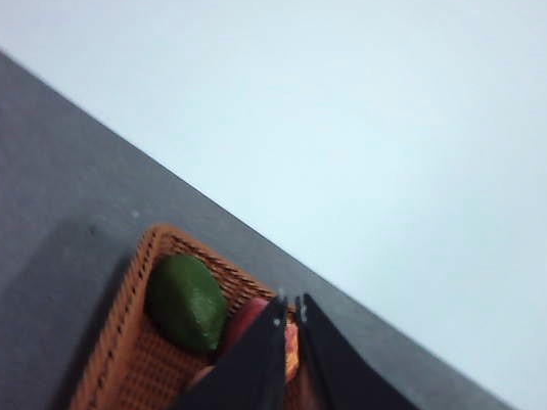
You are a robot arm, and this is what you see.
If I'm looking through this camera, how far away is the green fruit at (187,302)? around 37.0 centimetres
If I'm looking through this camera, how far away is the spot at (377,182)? around 75.4 centimetres
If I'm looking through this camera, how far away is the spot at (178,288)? around 37.4 centimetres
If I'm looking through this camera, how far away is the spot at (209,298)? around 37.9 centimetres
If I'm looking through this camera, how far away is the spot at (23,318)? around 32.3 centimetres
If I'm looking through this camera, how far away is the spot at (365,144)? around 72.7 centimetres
